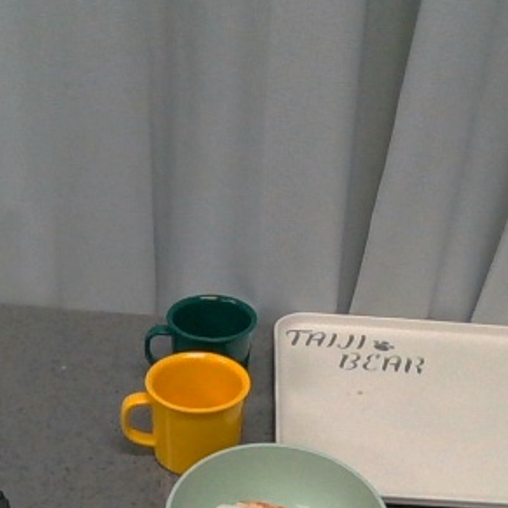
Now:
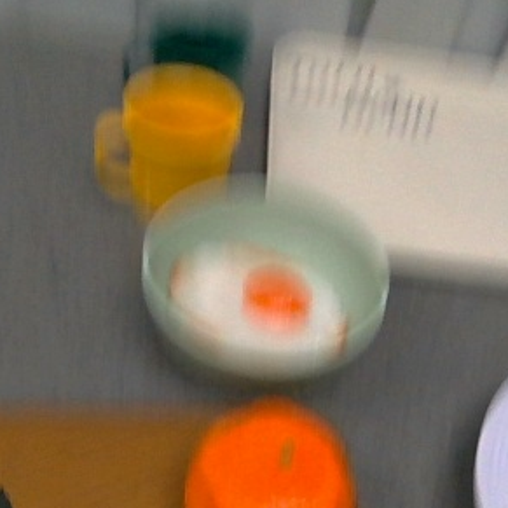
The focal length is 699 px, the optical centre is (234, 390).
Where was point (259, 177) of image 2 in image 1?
[268, 439]
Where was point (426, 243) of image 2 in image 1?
[427, 489]
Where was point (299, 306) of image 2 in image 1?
out of view
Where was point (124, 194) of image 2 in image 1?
[148, 460]
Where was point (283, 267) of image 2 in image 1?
out of view
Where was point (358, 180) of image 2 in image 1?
[358, 435]
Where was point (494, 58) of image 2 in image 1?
[468, 322]
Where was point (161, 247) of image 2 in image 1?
out of view
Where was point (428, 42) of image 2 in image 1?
[408, 313]
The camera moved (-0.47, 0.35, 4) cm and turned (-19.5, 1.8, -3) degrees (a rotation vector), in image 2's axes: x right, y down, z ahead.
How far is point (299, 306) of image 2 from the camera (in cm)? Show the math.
Same point in image 1: out of view, so can't triangulate
Depth by eye: about 40.9 cm
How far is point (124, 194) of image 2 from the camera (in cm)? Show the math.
Same point in image 1: (148, 460)
Lens distortion: small
Corrected for the turn = (148, 460) rotated by (19.5, -1.8, 3) degrees = (126, 213)
Parallax in y = 213 - 194 = 19 px
Pixels from centre = 213 - 390 = -177 px
Depth = (focal length * move down - pixels from centre * move ahead) / parallax = (699 * 0.35 - (-177) * 4) / 19 = (244.65 - (-708)) / 19 = 952.65 / 19 = 50.1 cm
